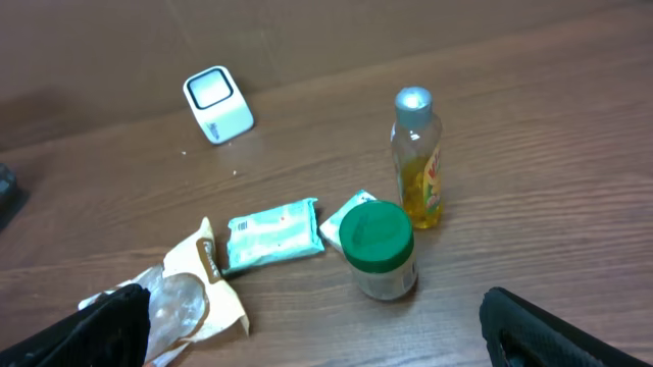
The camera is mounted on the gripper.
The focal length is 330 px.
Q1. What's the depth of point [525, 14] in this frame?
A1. 581 millimetres

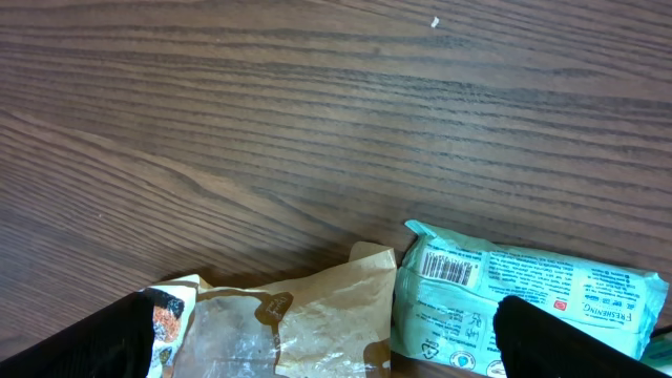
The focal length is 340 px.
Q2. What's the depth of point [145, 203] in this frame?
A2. 233 millimetres

